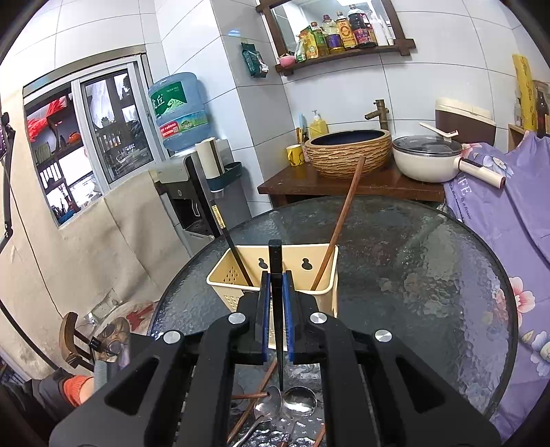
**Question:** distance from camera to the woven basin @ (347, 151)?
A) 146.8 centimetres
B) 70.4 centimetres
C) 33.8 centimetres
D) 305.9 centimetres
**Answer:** B)

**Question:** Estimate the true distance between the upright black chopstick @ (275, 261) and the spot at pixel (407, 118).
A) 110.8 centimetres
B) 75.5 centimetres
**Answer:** A)

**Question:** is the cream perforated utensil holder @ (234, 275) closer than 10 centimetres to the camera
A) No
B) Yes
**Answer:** A)

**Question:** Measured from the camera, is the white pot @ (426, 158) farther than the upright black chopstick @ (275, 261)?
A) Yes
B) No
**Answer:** A)

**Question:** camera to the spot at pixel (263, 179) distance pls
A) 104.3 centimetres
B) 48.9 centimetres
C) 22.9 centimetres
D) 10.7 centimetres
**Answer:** A)

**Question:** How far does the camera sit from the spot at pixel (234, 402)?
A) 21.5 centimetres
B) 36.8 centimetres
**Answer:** A)

